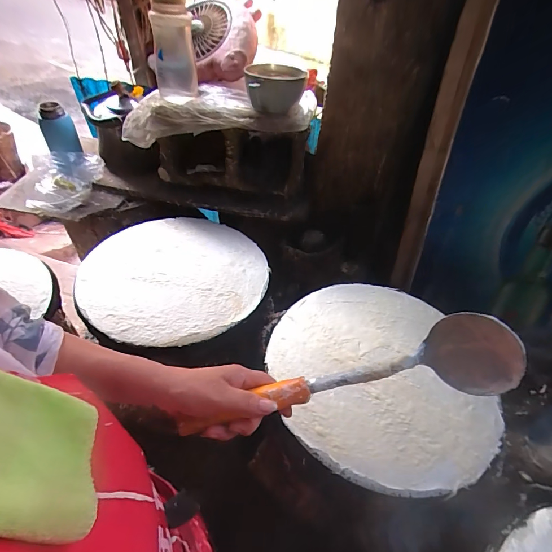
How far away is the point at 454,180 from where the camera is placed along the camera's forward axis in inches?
28.12

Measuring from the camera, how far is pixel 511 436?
68.7 cm

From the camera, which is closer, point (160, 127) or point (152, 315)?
point (152, 315)

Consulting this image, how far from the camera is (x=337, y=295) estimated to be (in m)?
0.685

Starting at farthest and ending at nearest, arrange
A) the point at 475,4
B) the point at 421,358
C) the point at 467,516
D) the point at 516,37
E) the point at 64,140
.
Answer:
the point at 64,140, the point at 467,516, the point at 475,4, the point at 516,37, the point at 421,358

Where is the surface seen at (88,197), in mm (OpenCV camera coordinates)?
(-490, -206, 879)

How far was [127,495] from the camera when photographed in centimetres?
26.2

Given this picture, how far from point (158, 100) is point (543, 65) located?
751 mm

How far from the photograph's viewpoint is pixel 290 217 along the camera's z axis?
86.3cm

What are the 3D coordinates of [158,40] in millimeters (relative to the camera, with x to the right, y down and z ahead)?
(-256, -514, 735)

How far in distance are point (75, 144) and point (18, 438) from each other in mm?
904

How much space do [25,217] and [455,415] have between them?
8.617ft

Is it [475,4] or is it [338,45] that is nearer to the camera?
[475,4]

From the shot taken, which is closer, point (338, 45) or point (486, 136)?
point (486, 136)

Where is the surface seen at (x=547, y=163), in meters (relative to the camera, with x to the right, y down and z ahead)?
(0.508, -0.209, 0.627)

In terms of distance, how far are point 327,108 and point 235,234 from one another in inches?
15.06

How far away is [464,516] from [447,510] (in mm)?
35

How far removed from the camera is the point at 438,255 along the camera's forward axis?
0.821m

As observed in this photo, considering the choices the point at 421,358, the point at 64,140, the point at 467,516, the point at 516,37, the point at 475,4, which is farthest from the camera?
the point at 64,140

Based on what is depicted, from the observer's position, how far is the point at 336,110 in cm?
82.2

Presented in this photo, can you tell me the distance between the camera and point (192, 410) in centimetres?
34.1

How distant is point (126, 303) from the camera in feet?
2.031

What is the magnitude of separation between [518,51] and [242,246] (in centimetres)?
59.9
